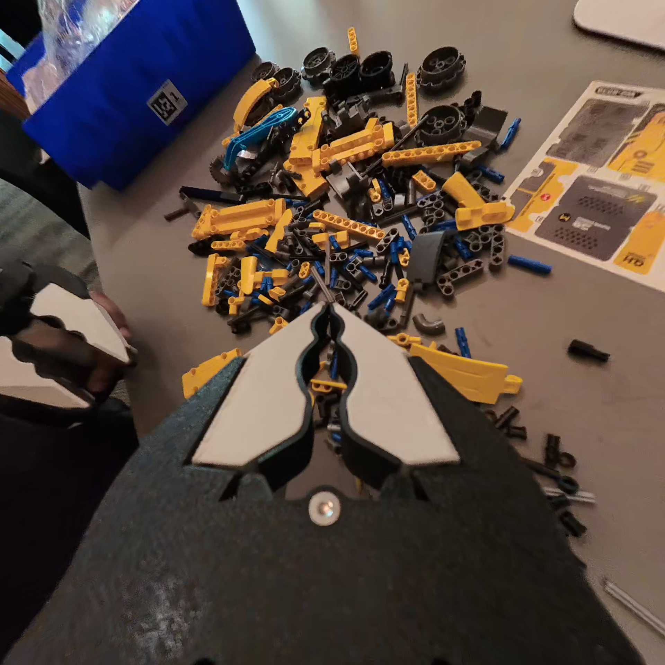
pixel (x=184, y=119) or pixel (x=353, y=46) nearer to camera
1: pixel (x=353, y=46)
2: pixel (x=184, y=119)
1: pixel (x=353, y=46)
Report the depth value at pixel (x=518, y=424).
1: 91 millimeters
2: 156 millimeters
2: 156 millimeters
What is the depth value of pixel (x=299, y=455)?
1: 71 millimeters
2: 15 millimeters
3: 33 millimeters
1: 71 millimeters
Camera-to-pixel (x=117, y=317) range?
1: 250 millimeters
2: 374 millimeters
1: 250 millimeters
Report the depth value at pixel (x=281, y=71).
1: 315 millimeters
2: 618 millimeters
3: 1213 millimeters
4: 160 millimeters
1: 315 millimeters
